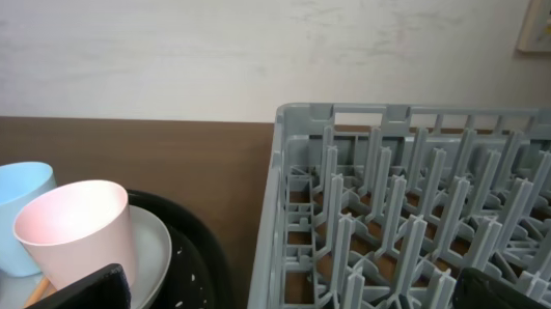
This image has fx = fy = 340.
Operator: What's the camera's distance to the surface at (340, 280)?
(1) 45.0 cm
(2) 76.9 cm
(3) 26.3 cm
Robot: (3) 26.3 cm
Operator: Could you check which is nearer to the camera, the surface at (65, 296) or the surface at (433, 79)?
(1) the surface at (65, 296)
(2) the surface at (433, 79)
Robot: (1) the surface at (65, 296)
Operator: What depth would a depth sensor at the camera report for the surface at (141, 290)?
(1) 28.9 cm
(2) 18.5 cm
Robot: (1) 28.9 cm
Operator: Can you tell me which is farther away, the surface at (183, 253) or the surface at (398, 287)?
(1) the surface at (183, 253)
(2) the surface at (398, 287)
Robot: (1) the surface at (183, 253)
